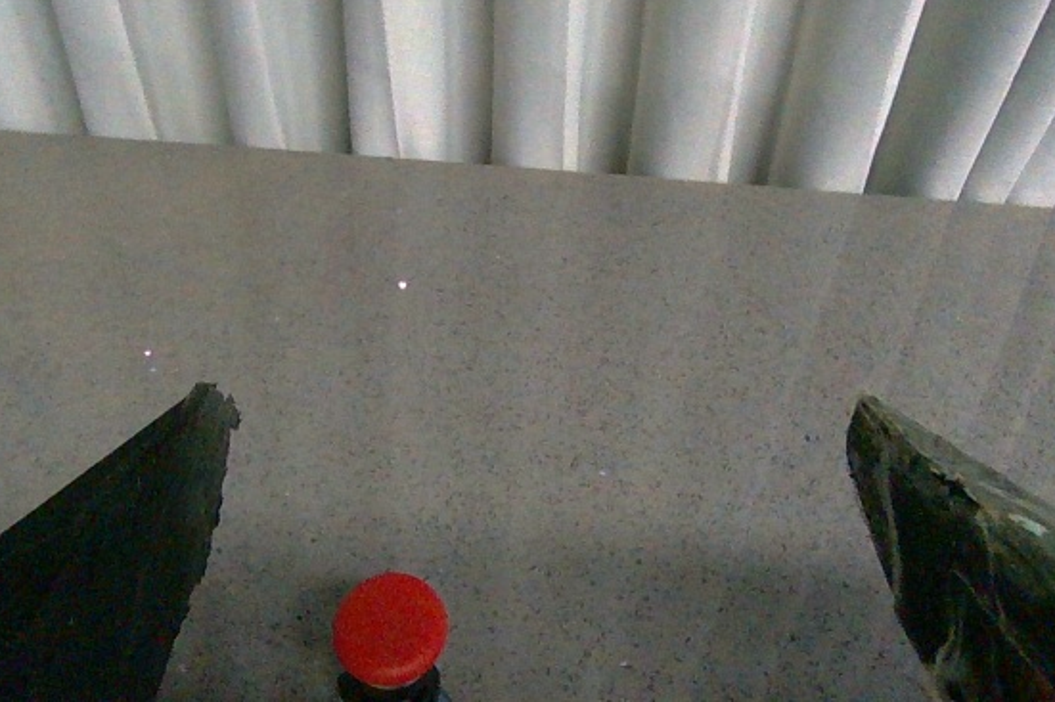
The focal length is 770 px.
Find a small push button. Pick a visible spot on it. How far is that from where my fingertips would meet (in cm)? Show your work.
Where the fingertips would meet: at (529, 415), depth ≈ 10.2 cm
Small push button: at (389, 628), depth ≈ 24.8 cm
Forward = object depth - fingertip depth = 24.8 - 10.2 = 14.6 cm
Right of the fingertips ≈ -3.3 cm
Down from the fingertips ≈ 10.1 cm
Total distance = √(forward² + right² + down²) = √(14.6² + (-3.3)² + 10.1²) = 18.1 cm
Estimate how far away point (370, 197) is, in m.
0.67
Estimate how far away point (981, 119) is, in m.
0.62
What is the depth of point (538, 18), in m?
0.62
